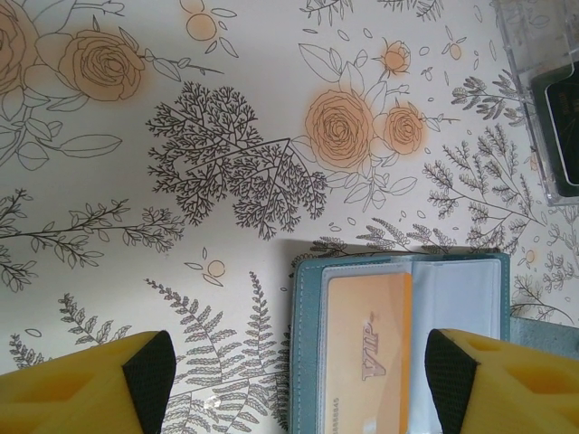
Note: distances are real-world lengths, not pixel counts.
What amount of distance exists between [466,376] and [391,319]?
109 mm

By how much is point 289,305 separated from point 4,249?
0.113 metres

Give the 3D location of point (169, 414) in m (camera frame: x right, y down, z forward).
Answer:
(-0.051, 0.082, 0.145)

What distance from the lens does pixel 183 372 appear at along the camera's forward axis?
0.481ft

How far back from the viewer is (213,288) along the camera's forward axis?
0.151m

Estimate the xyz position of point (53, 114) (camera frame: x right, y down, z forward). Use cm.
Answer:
(-8.6, -3.7, 12.6)

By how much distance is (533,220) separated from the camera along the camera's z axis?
9.70 inches

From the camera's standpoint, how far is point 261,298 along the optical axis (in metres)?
0.161

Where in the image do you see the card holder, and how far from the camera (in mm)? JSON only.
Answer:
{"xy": [398, 334], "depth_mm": 181}

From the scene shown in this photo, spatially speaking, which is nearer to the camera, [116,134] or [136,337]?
[136,337]

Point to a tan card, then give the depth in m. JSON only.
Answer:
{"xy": [366, 353], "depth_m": 0.172}

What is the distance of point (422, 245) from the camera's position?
0.663ft

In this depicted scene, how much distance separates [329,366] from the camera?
6.41 inches

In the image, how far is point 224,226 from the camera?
0.502ft

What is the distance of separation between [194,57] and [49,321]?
117mm

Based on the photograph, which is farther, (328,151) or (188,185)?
(328,151)

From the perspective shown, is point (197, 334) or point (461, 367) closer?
point (461, 367)

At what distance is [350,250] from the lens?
0.594 feet

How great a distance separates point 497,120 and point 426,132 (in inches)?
2.51
